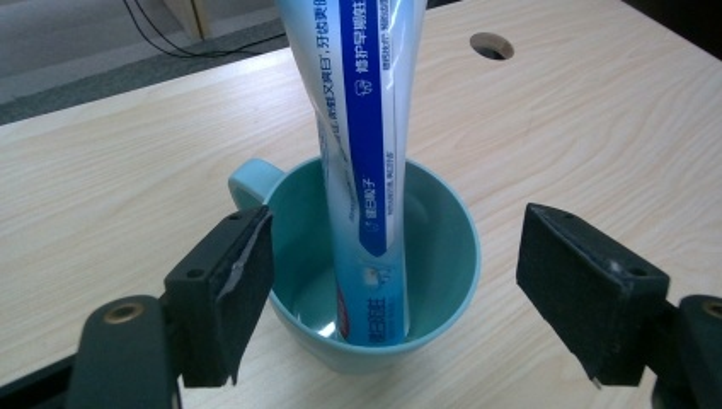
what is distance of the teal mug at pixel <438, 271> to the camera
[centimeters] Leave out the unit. 17.5
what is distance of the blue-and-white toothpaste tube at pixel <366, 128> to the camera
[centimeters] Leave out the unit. 11.9
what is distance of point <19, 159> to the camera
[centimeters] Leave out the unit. 25.7
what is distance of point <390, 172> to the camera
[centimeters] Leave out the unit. 12.6
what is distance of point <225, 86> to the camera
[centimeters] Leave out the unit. 31.9
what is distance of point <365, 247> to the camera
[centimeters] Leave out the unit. 14.0
